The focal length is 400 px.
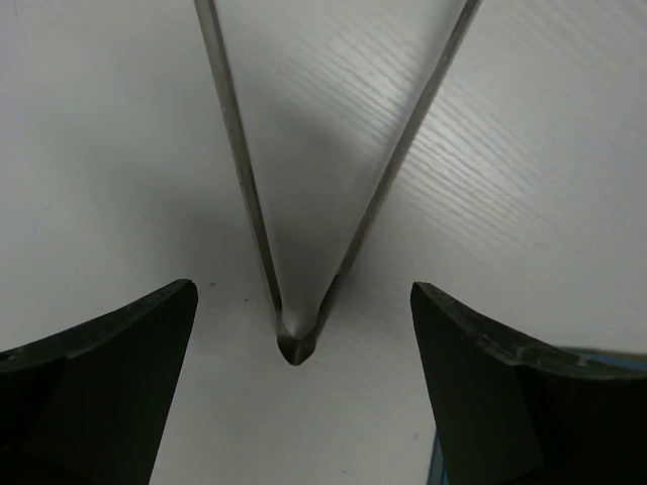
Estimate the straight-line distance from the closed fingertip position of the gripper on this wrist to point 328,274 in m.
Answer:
0.066

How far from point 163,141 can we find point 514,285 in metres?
0.197

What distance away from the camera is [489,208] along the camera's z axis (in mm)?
199

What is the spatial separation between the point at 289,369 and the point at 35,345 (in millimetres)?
162

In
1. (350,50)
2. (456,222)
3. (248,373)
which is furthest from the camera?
(248,373)

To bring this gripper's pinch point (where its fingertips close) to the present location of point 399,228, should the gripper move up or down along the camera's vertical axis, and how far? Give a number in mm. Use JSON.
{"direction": "up", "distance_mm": 26}

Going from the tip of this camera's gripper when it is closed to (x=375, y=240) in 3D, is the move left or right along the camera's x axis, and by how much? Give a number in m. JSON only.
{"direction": "right", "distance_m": 0.037}

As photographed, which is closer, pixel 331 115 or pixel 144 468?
pixel 144 468

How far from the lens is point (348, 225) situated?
8.11 inches

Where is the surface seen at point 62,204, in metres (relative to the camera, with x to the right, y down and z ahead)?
(-0.138, -0.023, 0.213)

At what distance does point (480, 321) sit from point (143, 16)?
19.6 cm

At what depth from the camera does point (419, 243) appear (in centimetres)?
20.7

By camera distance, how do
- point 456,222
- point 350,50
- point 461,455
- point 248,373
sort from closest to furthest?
point 461,455 → point 350,50 → point 456,222 → point 248,373

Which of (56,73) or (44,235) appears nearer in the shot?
(56,73)

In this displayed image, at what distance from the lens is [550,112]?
18.5cm

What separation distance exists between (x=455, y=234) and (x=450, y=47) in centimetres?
8.9

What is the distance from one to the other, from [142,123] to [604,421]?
0.210 meters

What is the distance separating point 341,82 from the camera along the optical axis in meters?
0.187

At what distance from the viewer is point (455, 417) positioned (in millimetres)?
104

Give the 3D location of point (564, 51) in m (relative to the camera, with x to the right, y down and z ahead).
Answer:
(0.113, -0.089, 0.178)

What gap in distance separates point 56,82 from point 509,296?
258 mm

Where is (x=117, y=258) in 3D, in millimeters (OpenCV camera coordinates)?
(-110, 7, 220)

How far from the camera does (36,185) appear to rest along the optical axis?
0.211 meters

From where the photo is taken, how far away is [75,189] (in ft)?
0.690

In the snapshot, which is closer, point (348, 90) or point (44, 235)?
point (348, 90)

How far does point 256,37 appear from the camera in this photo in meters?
0.183

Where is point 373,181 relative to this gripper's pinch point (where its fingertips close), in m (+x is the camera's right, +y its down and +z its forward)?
(0.034, -0.049, 0.049)
